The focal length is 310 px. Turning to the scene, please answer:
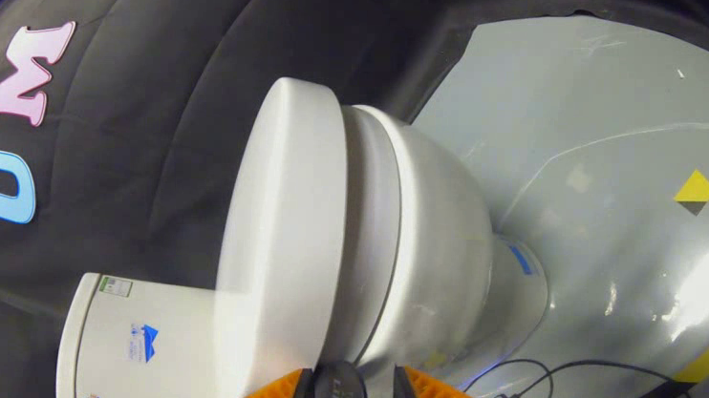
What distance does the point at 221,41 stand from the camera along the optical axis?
67.3 centimetres

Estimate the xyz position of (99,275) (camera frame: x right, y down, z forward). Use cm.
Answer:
(-53.7, 15.9, 45.7)

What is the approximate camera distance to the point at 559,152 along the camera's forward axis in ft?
1.84

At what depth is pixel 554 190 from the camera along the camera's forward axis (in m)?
0.54

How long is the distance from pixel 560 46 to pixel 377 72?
0.60 metres

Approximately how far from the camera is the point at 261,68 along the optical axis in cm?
77.5

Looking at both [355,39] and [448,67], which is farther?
[448,67]

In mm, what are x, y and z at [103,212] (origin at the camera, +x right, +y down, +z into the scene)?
(-775, 14, 714)

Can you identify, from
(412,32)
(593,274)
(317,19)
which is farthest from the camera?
(412,32)

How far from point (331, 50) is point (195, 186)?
631 millimetres

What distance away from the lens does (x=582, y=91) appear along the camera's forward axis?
0.53 metres

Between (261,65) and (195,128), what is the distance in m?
0.28

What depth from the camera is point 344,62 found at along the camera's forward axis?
2.902 ft

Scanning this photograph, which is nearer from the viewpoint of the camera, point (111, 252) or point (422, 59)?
point (111, 252)

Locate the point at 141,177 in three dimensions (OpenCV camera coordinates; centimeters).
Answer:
(-62.1, -9.7, 74.6)

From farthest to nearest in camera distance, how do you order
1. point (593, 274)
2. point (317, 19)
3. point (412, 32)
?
point (412, 32) > point (317, 19) > point (593, 274)

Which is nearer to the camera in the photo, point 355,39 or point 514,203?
point 514,203

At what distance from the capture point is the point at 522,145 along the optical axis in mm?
657

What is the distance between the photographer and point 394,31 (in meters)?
0.89

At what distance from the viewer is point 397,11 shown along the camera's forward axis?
85.3 centimetres

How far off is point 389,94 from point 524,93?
0.48 metres

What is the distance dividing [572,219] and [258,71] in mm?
874

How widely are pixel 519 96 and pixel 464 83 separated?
25.2 cm
